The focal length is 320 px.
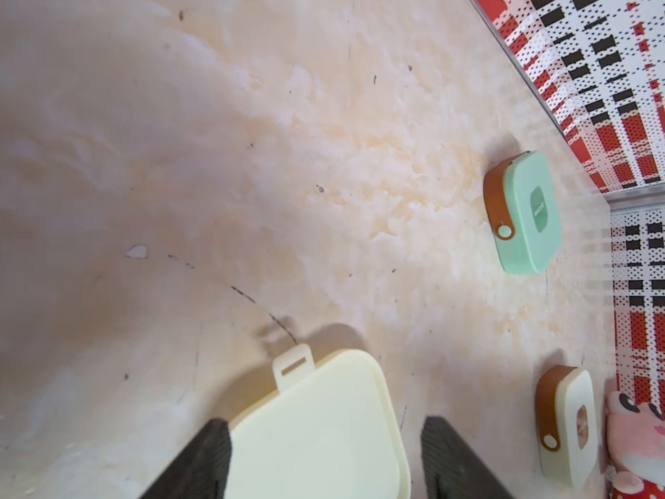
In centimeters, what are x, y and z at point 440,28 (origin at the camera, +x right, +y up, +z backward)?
(9.4, 18.2, -28.7)

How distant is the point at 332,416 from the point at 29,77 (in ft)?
0.606

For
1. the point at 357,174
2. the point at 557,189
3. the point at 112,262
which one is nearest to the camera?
the point at 112,262

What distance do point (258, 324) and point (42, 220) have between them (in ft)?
0.294

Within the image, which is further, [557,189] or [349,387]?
[557,189]

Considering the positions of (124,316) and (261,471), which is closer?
(124,316)

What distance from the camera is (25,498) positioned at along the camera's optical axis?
0.317 feet

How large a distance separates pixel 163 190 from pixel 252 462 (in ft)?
0.387

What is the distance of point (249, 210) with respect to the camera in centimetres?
15.5

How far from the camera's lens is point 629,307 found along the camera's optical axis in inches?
25.78

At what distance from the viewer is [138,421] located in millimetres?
118

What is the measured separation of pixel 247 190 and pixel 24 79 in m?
0.084

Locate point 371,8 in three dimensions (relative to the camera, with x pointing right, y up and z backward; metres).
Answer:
(0.027, 0.159, -0.229)

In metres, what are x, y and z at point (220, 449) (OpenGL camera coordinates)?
(-0.031, -0.052, -0.087)

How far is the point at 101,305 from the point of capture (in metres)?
0.114

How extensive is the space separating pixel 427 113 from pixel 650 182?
671 mm

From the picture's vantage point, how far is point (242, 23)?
161 mm

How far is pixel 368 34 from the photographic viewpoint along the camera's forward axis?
22.4 centimetres

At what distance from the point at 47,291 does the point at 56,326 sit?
0.46 inches

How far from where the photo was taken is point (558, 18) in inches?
16.02

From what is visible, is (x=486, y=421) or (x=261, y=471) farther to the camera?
(x=486, y=421)

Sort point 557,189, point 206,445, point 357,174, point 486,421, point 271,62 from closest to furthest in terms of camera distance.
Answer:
point 206,445
point 271,62
point 357,174
point 486,421
point 557,189

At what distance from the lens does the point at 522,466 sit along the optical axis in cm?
31.9
